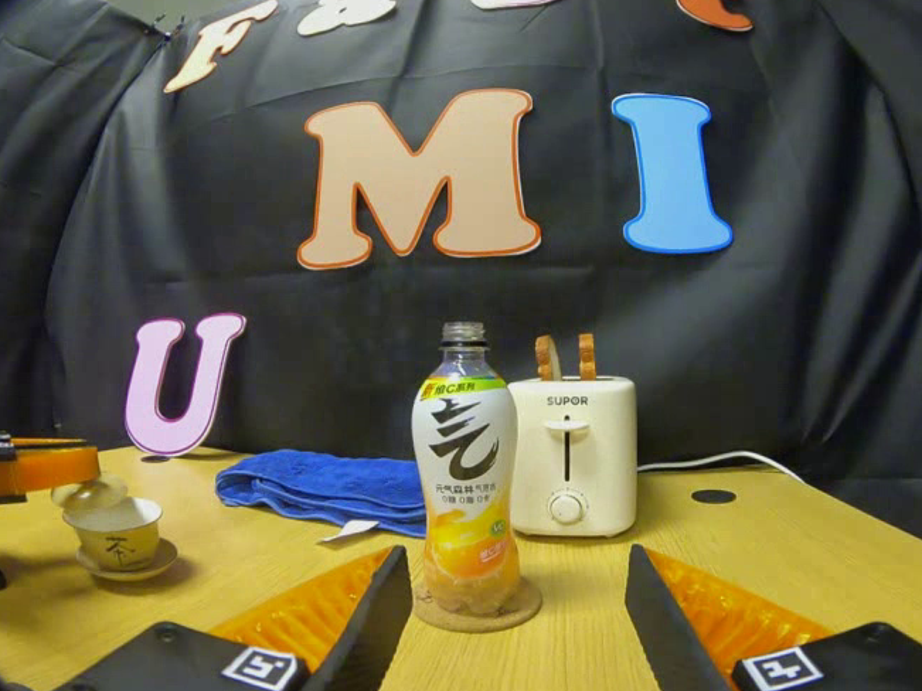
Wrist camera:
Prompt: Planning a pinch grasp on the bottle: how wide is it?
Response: About 5.4 cm

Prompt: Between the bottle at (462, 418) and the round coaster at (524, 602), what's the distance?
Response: About 15.8 cm

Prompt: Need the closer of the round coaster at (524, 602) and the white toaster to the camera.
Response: The round coaster

